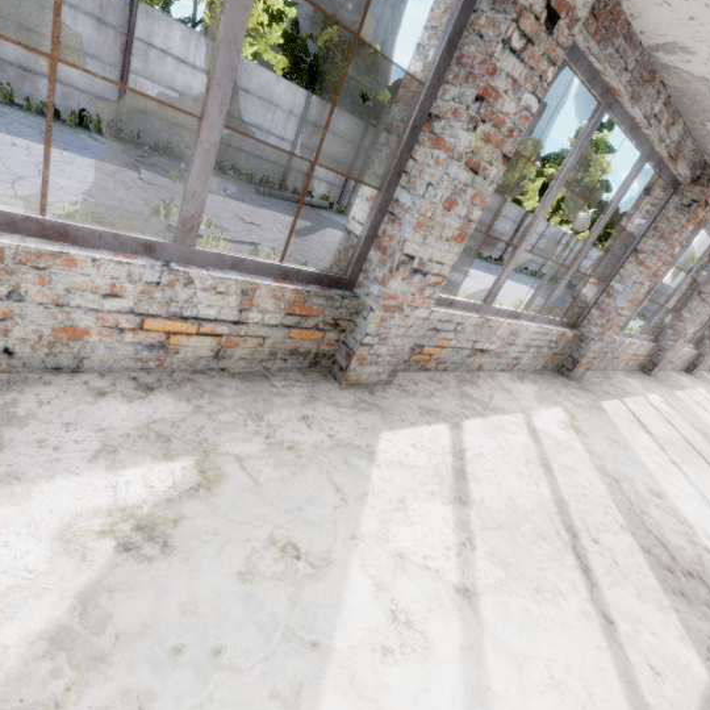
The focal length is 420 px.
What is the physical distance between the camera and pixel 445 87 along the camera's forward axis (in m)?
2.71

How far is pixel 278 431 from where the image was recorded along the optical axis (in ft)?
8.63

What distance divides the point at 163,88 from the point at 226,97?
15036mm

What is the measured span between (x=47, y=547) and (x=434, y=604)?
1647 mm

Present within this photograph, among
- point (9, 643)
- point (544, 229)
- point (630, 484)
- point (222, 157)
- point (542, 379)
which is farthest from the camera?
point (544, 229)

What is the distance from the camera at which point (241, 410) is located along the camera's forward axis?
2668 millimetres

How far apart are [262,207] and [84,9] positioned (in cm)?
673

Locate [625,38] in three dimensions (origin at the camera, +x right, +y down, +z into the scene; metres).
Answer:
(2.06, -2.40, 3.22)

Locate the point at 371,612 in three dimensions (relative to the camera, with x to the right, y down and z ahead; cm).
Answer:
(8, 114, 182)

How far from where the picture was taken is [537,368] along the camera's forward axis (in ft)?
19.7

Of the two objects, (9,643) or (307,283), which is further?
(307,283)

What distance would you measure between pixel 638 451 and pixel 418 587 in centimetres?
421

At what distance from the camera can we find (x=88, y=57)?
12775 millimetres

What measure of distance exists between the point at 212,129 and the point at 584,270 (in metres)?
41.9

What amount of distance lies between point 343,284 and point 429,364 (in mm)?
1541

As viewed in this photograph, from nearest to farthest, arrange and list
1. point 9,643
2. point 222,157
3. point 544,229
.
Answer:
point 9,643
point 222,157
point 544,229

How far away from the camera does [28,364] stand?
2236mm

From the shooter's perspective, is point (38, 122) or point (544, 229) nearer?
point (38, 122)

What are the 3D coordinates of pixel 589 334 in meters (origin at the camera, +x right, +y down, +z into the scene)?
(3.50, -0.29, 6.16)

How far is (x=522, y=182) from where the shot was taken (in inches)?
1339

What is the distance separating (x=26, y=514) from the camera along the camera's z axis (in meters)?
1.64

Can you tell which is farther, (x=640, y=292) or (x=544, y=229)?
(x=544, y=229)

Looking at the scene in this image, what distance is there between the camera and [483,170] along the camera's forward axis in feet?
9.57
